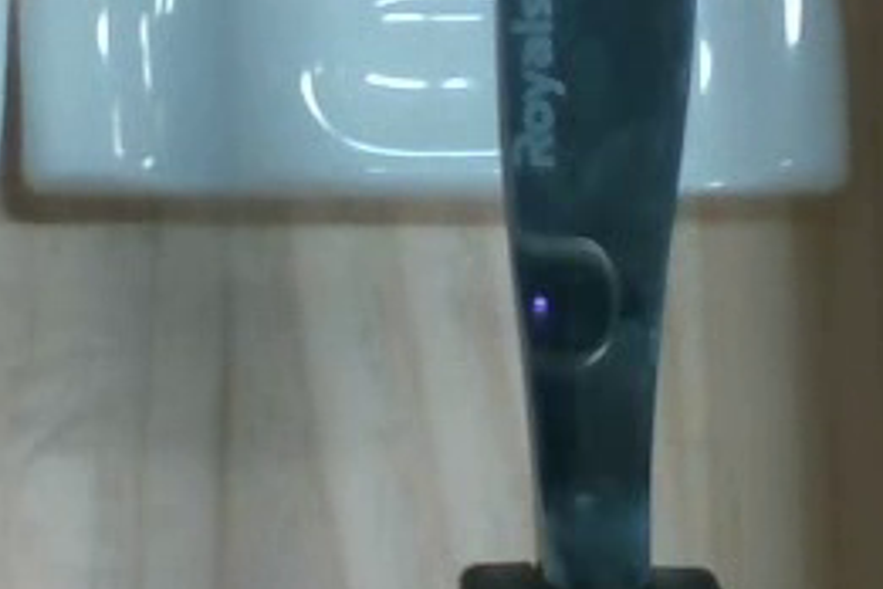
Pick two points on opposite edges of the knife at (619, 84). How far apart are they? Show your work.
True size ~ 1.5 cm
Edge pixels: (499, 84), (688, 84)
Size in pixels = 688 - 499 = 189 px
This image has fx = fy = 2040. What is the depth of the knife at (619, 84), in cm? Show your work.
Distance from the camera = focal length * true size / size in pixels = 2040 * 1.5 / 189 = 16.2 cm
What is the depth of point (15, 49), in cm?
27.5
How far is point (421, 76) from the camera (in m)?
0.278
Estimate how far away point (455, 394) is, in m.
0.284
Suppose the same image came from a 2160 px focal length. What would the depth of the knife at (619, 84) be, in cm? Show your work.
Distance from the camera = focal length * true size / size in pixels = 2160 * 1.5 / 189 = 17.1 cm
